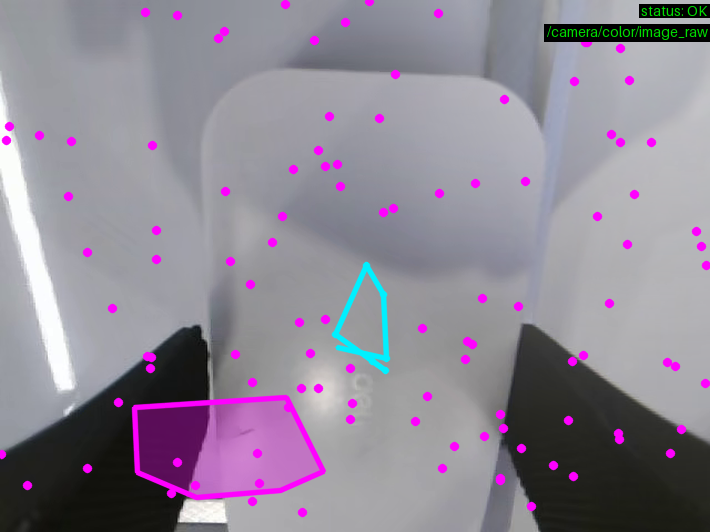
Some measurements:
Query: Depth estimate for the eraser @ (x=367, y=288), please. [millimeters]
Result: 105 mm
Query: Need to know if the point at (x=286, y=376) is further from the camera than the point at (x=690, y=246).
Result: no
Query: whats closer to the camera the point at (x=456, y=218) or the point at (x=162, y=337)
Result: the point at (x=456, y=218)
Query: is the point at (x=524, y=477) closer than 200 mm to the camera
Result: yes
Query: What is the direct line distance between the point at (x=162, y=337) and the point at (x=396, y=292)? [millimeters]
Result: 82 mm
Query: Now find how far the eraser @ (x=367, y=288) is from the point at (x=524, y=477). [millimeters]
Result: 48 mm
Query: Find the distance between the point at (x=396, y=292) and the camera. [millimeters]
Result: 106 mm
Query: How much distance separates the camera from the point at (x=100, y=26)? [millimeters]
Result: 121 mm
